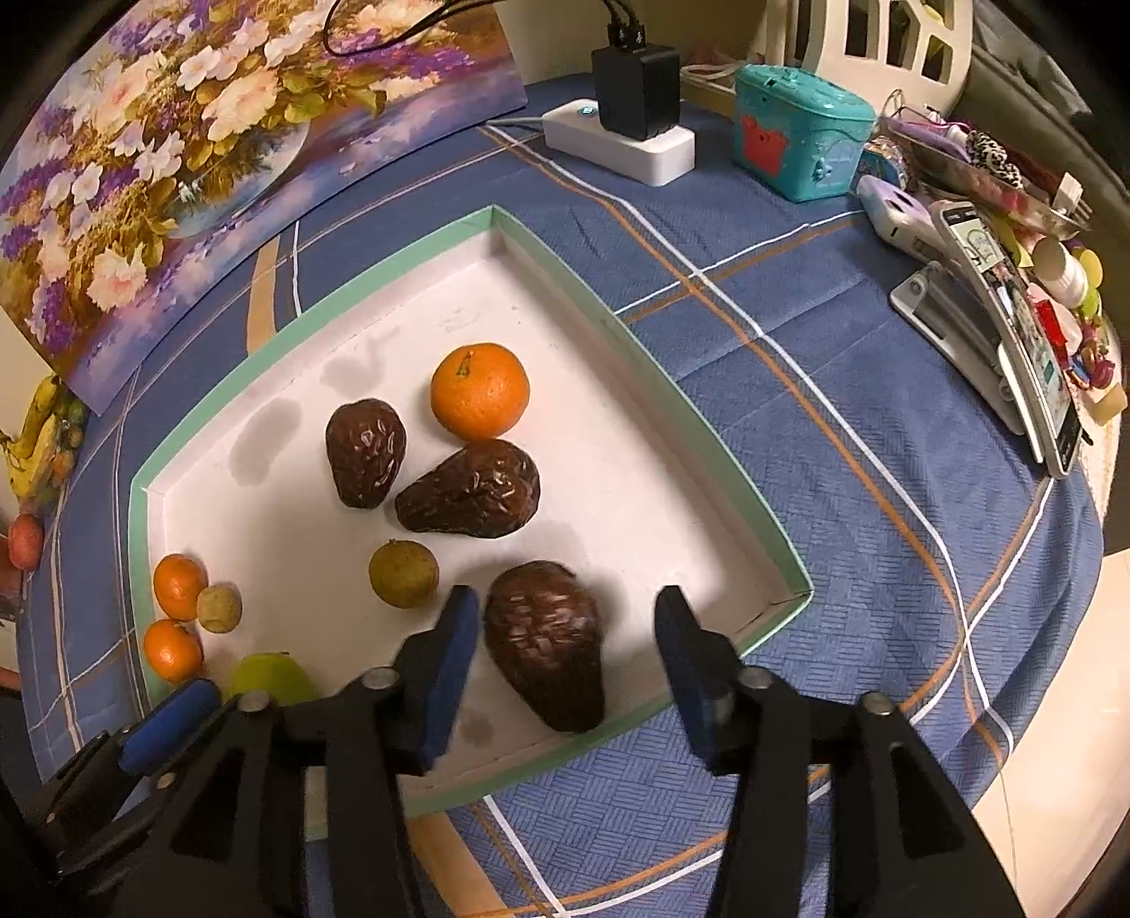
Q1. Going from the top of the image toward the bottom, which do you get to later: the power strip or the dark wrinkled avocado?
A1. the dark wrinkled avocado

Q2. If the small yellow-green fruit located at (403, 573) and the power strip were packed into a tray keeping their left-to-right order from the photo, which end would the small yellow-green fruit located at (403, 573) go in, left or right?
A2. left

Q3. Suppose a calibration error shifted a marker from the power strip to the small yellow-green fruit located at (403, 573). In which direction is the shift, left or right?
A3. left

Q4. A scan reads the image's pixels row by row starting from the top. Which does it reach first, the power strip or the small yellow-green fruit located at (403, 573)?
A4. the power strip

Q5. Subtracting the camera distance of the dark wrinkled avocado from that of the power strip, is the result negative or positive?
A5. positive

